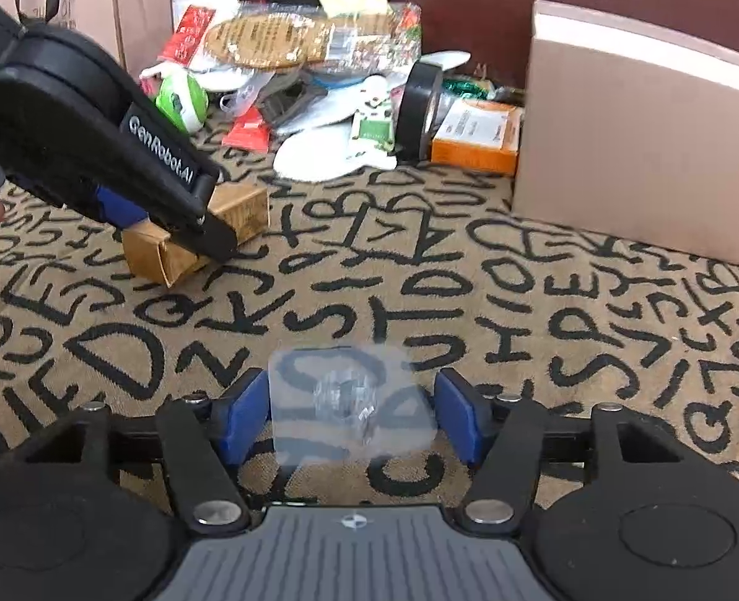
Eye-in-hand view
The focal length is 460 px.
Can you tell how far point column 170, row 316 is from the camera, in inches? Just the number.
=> 8
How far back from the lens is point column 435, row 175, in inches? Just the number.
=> 13
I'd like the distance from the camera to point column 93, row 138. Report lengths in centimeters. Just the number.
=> 10
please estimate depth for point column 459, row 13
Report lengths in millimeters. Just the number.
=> 434
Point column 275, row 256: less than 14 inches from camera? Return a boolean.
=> True
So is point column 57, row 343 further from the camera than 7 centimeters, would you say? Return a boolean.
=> True
